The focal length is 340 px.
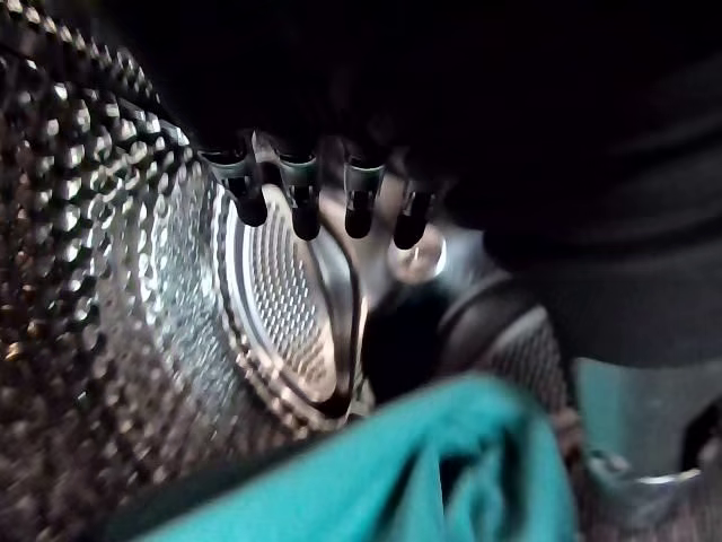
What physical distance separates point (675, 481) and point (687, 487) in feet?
0.053

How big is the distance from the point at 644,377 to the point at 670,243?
70mm

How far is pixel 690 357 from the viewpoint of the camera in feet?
0.311

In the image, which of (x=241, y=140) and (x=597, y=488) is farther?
(x=597, y=488)

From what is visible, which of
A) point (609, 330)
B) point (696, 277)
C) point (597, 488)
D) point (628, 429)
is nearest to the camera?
point (696, 277)

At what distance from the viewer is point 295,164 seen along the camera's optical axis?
5.33 inches

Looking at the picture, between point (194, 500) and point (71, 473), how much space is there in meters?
0.093

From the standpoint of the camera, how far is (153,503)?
0.478ft

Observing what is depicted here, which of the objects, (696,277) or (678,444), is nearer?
(696,277)

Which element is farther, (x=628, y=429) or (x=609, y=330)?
(x=628, y=429)

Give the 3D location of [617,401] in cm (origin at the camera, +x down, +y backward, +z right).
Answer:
(4.2, -12.1, 8.7)

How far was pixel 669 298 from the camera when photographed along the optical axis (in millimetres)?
84

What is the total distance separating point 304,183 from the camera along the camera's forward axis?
148 mm

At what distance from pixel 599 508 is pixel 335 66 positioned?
23.0 centimetres

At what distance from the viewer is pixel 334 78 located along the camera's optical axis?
0.064 m

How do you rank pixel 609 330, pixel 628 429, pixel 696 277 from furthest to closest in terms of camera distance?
pixel 628 429, pixel 609 330, pixel 696 277

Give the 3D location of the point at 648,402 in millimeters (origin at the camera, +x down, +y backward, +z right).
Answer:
(42, -119, 96)

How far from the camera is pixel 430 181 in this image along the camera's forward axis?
94 mm

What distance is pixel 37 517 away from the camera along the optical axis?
13.3 centimetres

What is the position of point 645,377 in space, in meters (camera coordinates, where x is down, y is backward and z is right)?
(0.031, -0.111, 0.090)

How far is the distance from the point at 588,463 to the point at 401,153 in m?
0.165

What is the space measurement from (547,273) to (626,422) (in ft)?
0.287

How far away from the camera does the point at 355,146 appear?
0.097m
